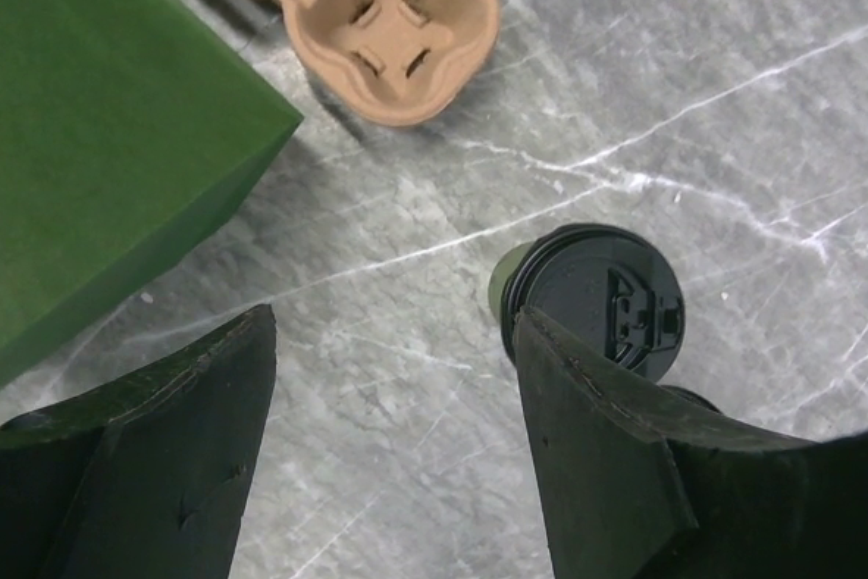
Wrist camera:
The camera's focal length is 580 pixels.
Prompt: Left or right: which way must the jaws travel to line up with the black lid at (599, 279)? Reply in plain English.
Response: With the gripper as reference, the black lid at (599, 279) sits to the right.

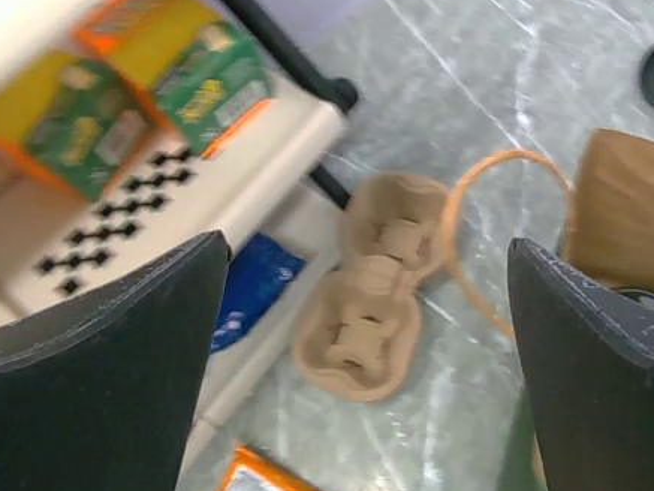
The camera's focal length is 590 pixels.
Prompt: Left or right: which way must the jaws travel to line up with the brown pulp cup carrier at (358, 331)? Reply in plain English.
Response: With the gripper as reference, the brown pulp cup carrier at (358, 331) sits to the left.

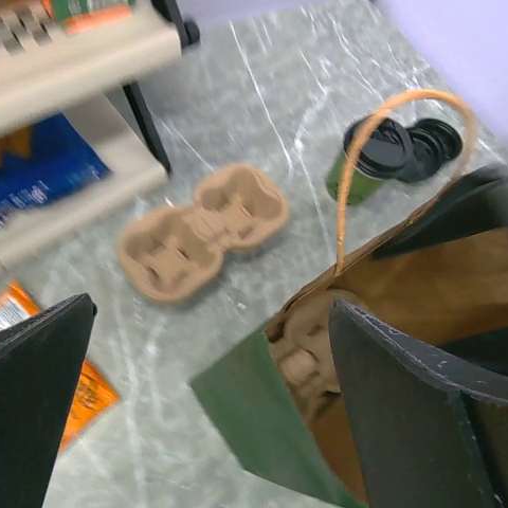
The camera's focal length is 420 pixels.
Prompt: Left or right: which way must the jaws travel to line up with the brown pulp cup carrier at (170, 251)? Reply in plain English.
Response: With the gripper as reference, the brown pulp cup carrier at (170, 251) sits to the left.

